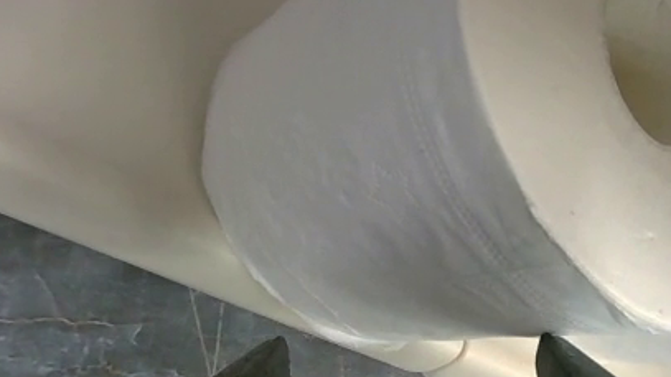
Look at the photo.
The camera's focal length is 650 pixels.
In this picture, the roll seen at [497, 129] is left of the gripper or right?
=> I'm going with right.
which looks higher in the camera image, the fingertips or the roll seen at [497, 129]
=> The roll seen at [497, 129] is higher in the camera image.
